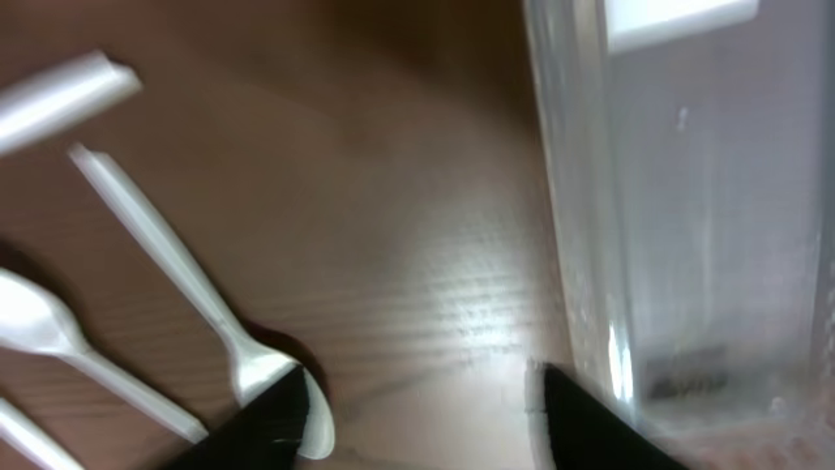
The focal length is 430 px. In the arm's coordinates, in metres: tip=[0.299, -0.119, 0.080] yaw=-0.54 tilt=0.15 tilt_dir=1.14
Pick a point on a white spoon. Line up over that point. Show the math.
White spoon: at (30, 445)
Where the gripper would land: (422, 249)
Gap right in the picture ≈ -0.210 m
Gap up in the picture ≈ -0.118 m
Picture right, in the arm's axes = (cos(yaw), sin(yaw)) = (cos(-0.54), sin(-0.54)) = (0.858, -0.514)
Picture up, in the arm's axes = (-sin(yaw), cos(yaw)) = (0.514, 0.858)
Move = gap right × picture right + gap up × picture up = -0.210 × (0.858, -0.514) + (-0.118) × (0.514, 0.858) = (-0.241, 0.007) m
New position = tip + move = (0.299, -0.119) + (-0.241, 0.007) = (0.058, -0.112) m
Distance to move = √((-0.241)² + 0.007²) = 0.241 m
Lined up to begin with (within 0.02 m)? 0.241 ≥ 0.02, so no
